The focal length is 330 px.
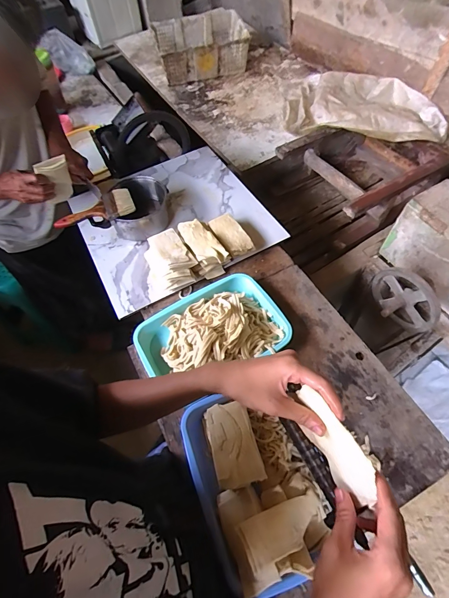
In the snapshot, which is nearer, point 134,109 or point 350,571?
point 350,571

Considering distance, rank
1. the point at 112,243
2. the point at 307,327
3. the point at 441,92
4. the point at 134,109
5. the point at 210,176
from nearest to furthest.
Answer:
the point at 307,327
the point at 112,243
the point at 210,176
the point at 134,109
the point at 441,92

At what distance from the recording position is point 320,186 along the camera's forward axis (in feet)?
5.080

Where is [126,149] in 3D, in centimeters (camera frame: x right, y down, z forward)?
(-33.9, -51.4, 115.0)

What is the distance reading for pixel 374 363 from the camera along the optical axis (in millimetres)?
716

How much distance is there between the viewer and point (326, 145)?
1.580 m

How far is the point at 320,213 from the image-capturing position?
145.9 centimetres

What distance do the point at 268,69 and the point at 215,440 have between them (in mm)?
1941

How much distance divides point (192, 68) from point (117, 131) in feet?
2.695

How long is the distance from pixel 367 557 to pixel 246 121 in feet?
5.483

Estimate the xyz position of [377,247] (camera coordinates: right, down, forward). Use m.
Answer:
(0.488, -0.165, 1.067)

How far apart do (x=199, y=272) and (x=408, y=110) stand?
1.297 m

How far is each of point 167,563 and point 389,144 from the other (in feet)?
5.457

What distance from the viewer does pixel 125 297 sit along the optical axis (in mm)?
823

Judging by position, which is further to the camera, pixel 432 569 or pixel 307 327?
pixel 432 569

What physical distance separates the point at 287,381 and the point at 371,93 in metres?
1.699

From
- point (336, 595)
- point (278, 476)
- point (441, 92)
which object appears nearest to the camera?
point (336, 595)

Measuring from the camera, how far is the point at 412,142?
134.8 cm

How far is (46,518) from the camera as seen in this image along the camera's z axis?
0.868 feet

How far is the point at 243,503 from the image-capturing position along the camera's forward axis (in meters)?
0.554

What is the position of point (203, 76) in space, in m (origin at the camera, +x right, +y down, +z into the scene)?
(-0.107, -1.158, 1.737)

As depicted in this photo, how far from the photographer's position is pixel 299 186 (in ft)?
4.987
